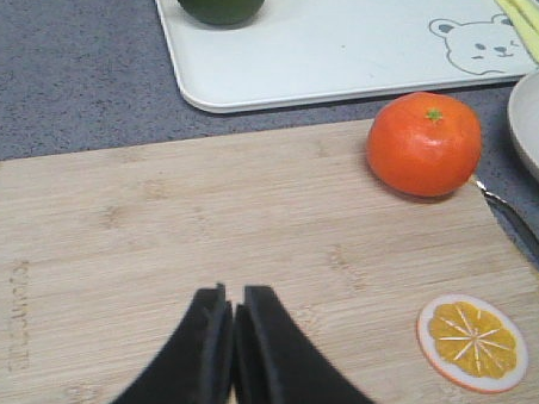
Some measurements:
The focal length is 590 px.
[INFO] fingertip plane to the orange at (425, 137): 10 in
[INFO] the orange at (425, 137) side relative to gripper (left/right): right
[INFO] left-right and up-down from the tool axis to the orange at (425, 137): right 5 in, then down 1 in
